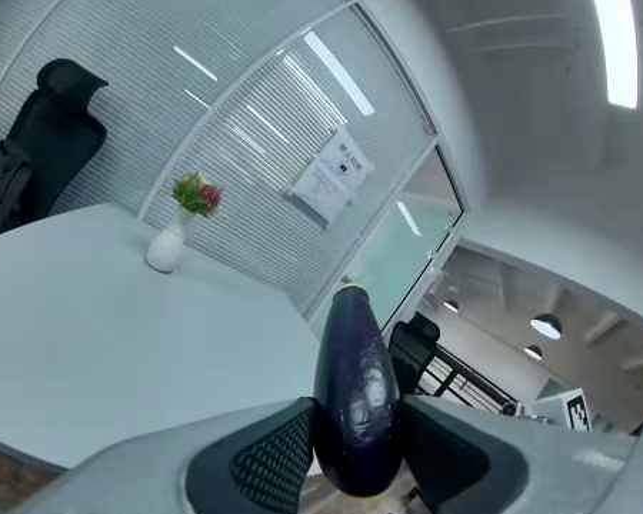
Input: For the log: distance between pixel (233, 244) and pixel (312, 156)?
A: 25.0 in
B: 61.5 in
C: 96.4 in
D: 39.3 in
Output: A
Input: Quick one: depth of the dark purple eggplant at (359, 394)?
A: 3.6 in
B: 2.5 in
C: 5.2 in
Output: A
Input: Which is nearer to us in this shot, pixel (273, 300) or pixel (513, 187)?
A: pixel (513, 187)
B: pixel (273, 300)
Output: B
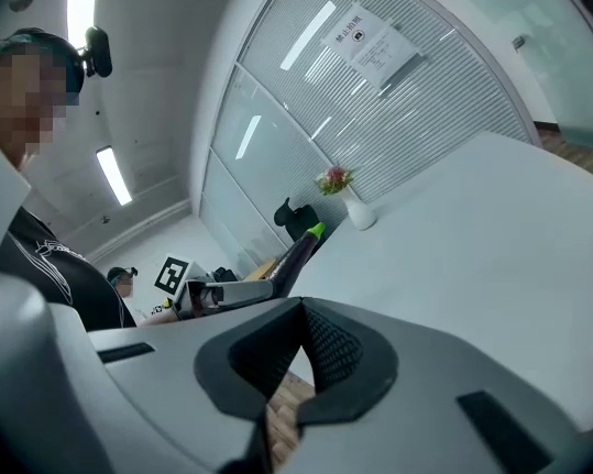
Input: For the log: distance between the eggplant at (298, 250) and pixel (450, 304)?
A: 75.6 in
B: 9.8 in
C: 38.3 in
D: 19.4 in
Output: B
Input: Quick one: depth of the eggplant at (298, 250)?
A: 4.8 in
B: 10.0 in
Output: B
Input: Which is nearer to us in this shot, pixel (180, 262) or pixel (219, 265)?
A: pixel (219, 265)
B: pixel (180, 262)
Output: B
